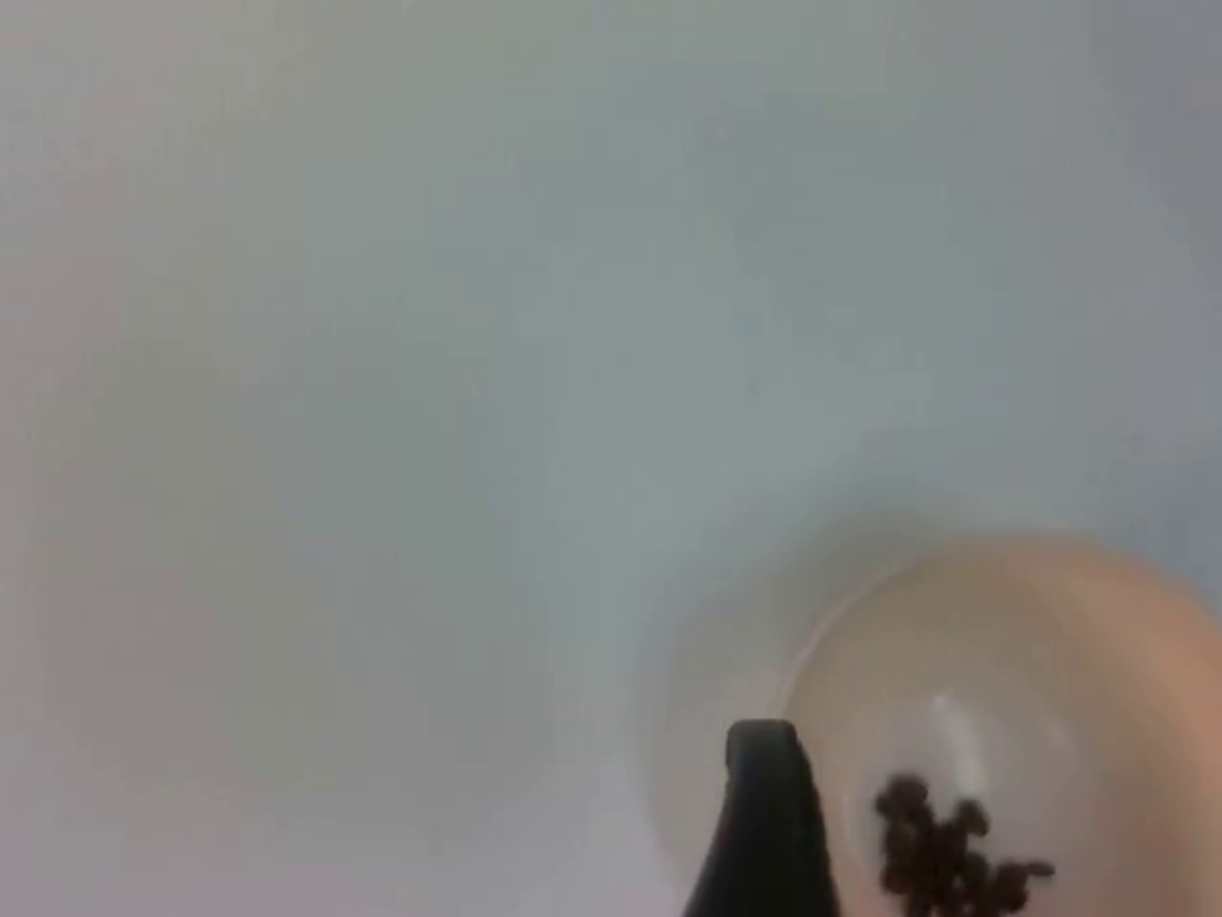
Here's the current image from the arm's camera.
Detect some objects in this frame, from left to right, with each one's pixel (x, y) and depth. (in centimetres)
dark brown bean: [894, 879], 36.1 cm
dark brown bean: [900, 839], 36.4 cm
dark brown bean: [907, 791], 36.8 cm
dark brown bean: [921, 816], 36.6 cm
dark brown bean: [951, 841], 36.5 cm
dark brown bean: [970, 814], 36.8 cm
dark brown bean: [974, 870], 36.3 cm
dark brown bean: [1011, 874], 36.4 cm
beige bowl: [1074, 690], 37.6 cm

